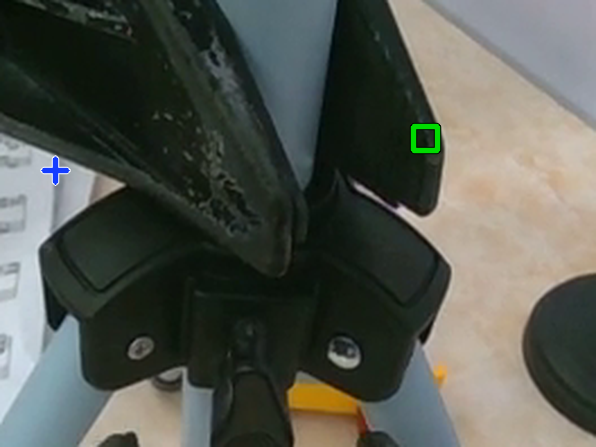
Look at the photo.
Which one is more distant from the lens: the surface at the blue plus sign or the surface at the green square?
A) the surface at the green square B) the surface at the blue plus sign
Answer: B)
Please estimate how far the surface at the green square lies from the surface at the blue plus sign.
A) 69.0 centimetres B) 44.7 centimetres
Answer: B)
